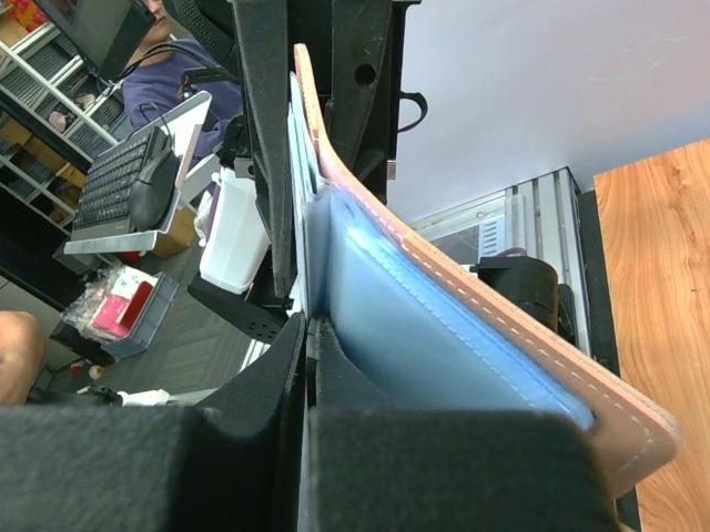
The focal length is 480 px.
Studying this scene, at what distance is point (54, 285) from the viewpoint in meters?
3.77

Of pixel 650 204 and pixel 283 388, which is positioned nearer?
pixel 283 388

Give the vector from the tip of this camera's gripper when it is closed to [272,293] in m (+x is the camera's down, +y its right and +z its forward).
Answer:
(0.011, -0.077, 0.369)

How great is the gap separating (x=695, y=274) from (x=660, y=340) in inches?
3.14

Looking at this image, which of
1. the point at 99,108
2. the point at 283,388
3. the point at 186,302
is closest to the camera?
the point at 283,388

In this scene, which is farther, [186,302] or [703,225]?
[186,302]

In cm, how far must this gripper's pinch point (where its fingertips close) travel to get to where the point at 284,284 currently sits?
2.4

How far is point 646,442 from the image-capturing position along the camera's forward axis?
8.2cm

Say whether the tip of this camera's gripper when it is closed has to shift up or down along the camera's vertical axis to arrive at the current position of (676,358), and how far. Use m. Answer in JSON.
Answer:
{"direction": "down", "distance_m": 0.065}

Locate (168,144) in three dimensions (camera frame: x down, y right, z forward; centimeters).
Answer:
(-15.4, -23.7, 58.9)

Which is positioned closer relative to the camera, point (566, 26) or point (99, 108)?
point (566, 26)

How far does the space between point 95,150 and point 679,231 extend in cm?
444.4

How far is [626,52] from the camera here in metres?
0.55

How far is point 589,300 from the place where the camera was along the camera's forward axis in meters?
0.55

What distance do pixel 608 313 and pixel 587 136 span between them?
0.25 meters

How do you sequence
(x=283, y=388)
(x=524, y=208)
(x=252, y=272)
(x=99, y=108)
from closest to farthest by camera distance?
(x=283, y=388) < (x=252, y=272) < (x=524, y=208) < (x=99, y=108)

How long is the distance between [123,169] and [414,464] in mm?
700

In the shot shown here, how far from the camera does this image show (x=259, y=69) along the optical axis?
0.17 m

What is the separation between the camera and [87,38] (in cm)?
61.8

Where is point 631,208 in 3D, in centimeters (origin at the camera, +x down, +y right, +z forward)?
(-6.8, 32.6, 57.7)

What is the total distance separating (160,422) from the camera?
32 millimetres

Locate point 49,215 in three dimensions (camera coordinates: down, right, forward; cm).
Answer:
(-45.2, -273.6, 409.9)

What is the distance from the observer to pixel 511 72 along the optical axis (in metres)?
0.60

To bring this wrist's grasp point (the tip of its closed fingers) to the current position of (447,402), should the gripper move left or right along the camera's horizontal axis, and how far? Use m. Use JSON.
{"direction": "right", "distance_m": 0.033}

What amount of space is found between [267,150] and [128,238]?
456mm

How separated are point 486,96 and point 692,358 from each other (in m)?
0.38

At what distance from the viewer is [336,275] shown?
0.12 m
